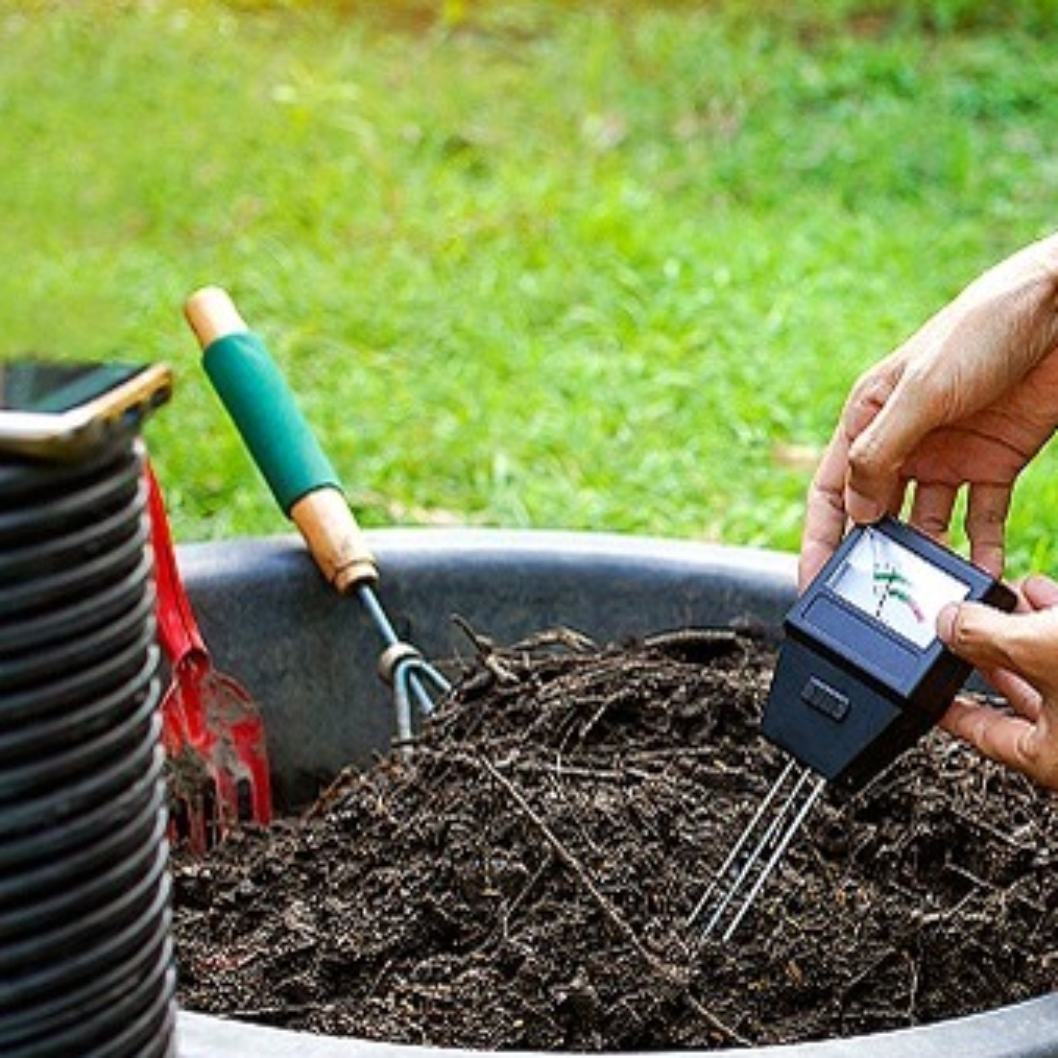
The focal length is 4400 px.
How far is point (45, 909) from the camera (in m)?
1.665
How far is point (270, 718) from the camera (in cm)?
231.6
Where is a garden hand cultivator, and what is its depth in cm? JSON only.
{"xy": [305, 489], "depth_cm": 226.9}
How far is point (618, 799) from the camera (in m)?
2.146
